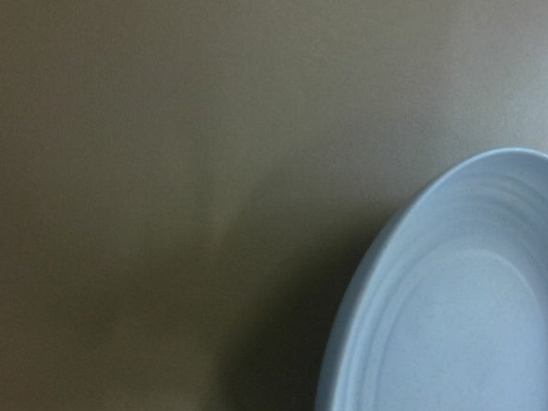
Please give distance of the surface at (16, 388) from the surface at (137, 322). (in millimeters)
43

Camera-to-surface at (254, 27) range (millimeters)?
188

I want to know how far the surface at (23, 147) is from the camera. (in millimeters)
150

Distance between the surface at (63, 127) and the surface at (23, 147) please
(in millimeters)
15

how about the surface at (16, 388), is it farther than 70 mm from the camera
yes

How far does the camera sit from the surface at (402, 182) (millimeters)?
213

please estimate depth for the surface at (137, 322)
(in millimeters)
162

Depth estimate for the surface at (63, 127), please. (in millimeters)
156

